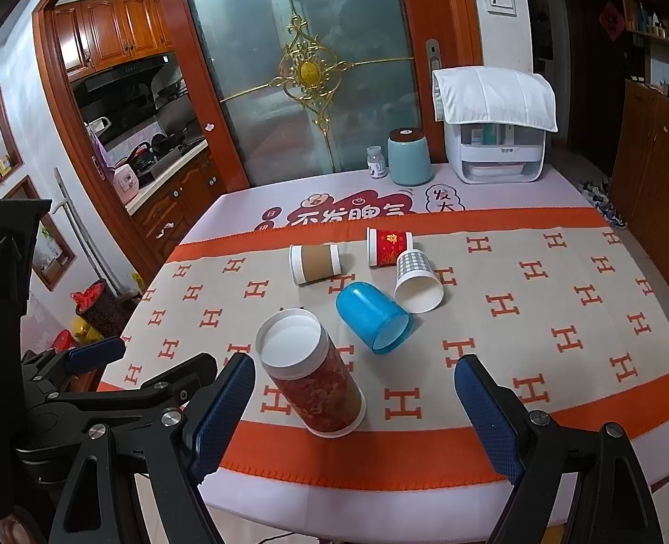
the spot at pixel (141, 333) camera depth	0.595 m
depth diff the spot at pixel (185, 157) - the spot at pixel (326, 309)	1.350 m
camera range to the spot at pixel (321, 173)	1.020 m
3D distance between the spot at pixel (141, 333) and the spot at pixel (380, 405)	0.589 m
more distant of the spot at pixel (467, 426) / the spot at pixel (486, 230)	the spot at pixel (486, 230)
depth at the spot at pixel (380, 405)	0.368 m
